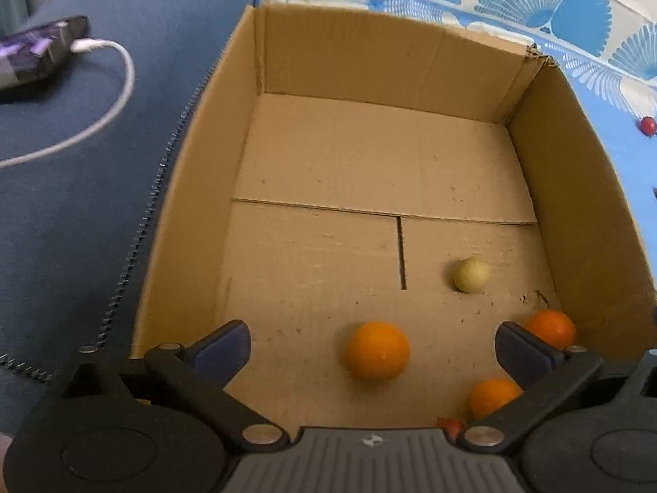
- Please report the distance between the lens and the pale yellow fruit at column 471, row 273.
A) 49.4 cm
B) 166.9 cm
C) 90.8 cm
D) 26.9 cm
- D) 26.9 cm
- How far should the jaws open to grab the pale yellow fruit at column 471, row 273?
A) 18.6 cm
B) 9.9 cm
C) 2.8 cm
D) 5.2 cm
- C) 2.8 cm
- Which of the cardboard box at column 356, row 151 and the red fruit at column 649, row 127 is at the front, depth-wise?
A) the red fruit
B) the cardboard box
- B) the cardboard box
